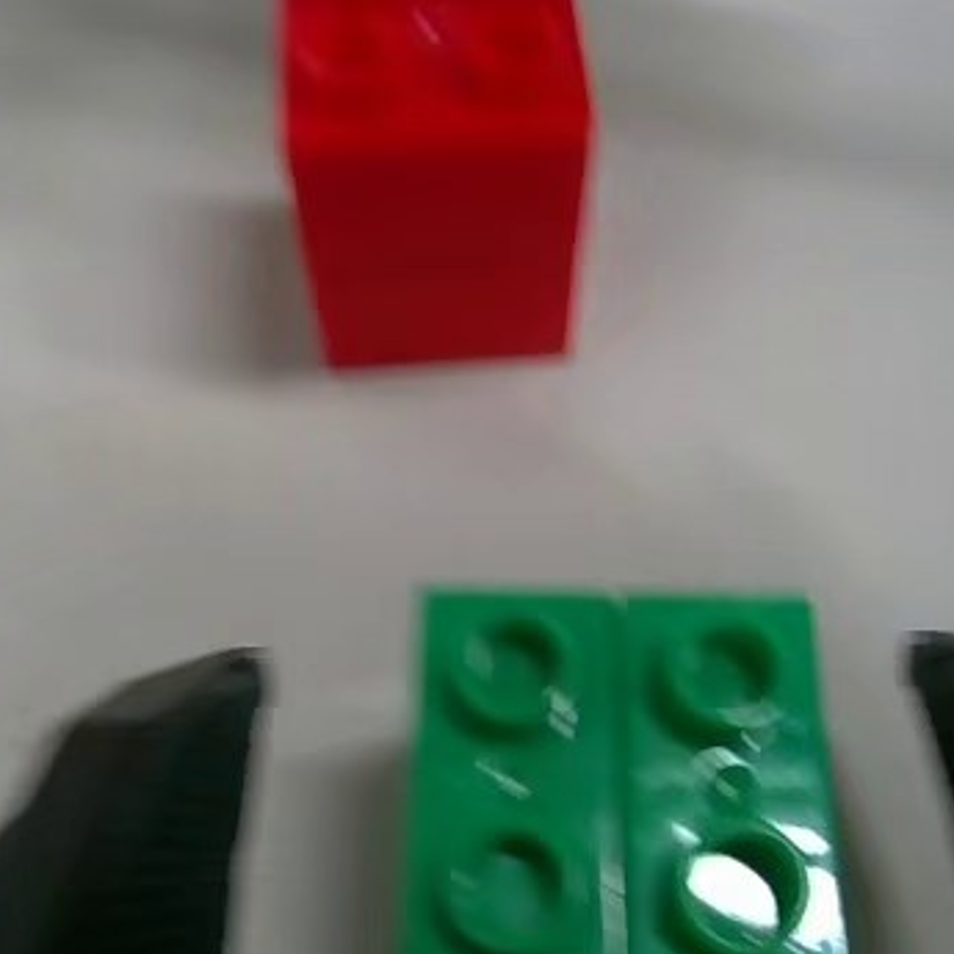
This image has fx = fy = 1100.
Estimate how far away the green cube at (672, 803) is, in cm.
9.0
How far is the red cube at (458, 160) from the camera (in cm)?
11.0
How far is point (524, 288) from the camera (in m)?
0.126
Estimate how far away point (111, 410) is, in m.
0.137
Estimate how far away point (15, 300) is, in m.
0.143
